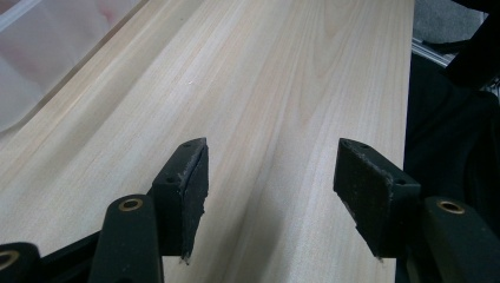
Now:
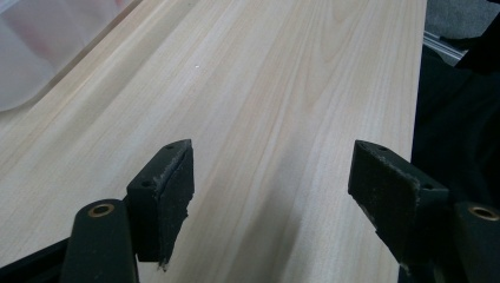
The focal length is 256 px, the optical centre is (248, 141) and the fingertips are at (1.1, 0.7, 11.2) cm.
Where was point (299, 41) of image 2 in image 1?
[292, 56]
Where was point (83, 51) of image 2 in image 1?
[72, 70]
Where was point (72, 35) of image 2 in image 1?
[62, 55]
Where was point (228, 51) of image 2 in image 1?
[222, 67]
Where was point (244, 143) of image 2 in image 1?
[244, 152]
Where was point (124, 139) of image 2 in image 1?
[118, 161]
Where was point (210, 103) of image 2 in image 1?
[205, 122]
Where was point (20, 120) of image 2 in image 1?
[7, 144]
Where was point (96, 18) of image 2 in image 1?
[86, 35]
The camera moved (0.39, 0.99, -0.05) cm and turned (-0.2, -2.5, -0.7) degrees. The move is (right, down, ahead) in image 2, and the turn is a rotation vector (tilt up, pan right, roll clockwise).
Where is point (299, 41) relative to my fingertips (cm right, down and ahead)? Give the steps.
Match in image 1: (292, 56)
Lens distortion: small
Corrected for the turn = (292, 56) rotated by (0.2, 2.5, 0.7) degrees = (305, 55)
Disparity in y = 55 - 41 = 14 px
Pixels from centre = 55 - 141 = -86 px
Depth = (focal length * move down - pixels from centre * move ahead) / disparity = (256 * 0.99 - (-86) * (-0.05)) / 14 = (253.44 - 4.3) / 14 = 249.14 / 14 = 17.8 cm
Right of the camera = (x - centre x) * depth / focal length = (299 - 248) * 17.8 / 256 = 3.5 cm
Down from the camera = (y - centre y) * depth / focal length = (41 - 141) * 17.8 / 256 = -7.0 cm
Offset = (right, down, depth) - fingertips = (3.5, -7.0, 17.8) - (1.1, 0.7, 11.2) = (2.4, -7.7, 6.6) cm
Between the fingers? no
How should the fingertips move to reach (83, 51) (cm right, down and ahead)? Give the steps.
Match in image 1: (72, 70)
Lens distortion: small
Corrected for the turn = (72, 70) rotated by (0.2, 2.5, 0.7) degrees = (89, 69)
Disparity in y = 69 - 51 = 18 px
Pixels from centre = 69 - 141 = -72 px
Depth = (focal length * move down - pixels from centre * move ahead) / disparity = (256 * 0.99 - (-72) * (-0.05)) / 18 = (253.44 - 3.6) / 18 = 249.84 / 18 = 13.9 cm
Right of the camera = (x - centre x) * depth / focal length = (83 - 248) * 13.9 / 256 = -9.0 cm
Down from the camera = (y - centre y) * depth / focal length = (51 - 141) * 13.9 / 256 = -4.9 cm
Offset = (right, down, depth) - fingertips = (-9.0, -4.9, 13.9) - (1.1, 0.7, 11.2) = (-10.1, -5.6, 2.7) cm
Between the fingers? no
